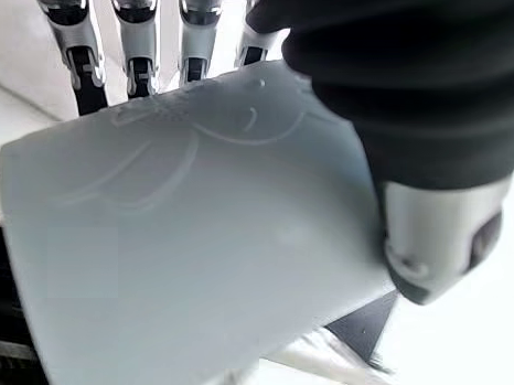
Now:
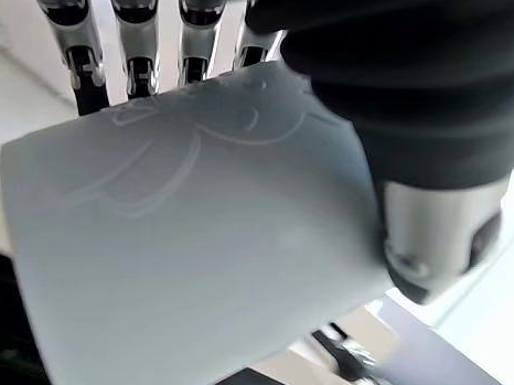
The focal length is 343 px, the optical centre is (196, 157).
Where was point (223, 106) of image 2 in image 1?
moved
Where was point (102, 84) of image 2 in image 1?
on the gripper
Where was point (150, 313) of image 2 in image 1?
out of view
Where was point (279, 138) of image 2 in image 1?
moved
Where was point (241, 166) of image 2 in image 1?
moved
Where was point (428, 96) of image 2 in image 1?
on the gripper
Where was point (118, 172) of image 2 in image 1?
moved
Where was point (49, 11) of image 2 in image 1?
on the gripper
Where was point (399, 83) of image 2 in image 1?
on the gripper
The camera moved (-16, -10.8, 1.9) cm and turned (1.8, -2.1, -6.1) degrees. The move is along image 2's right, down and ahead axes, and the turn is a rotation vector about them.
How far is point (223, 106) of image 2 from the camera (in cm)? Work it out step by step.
Match in image 1: it moved, so can't triangulate
Estimated depth: about 10.4 cm
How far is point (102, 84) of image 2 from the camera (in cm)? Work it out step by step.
Match in image 1: it moves with the camera, so can't triangulate
Estimated depth: about 15.3 cm
